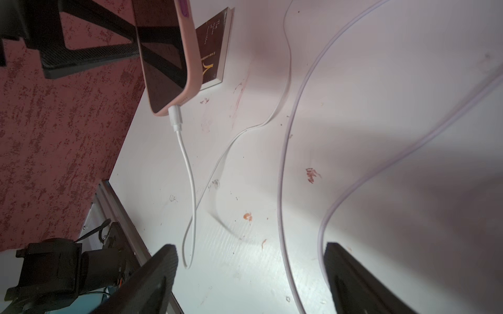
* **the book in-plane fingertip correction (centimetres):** left: 7, up: 13
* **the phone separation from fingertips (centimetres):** 13
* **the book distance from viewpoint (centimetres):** 35
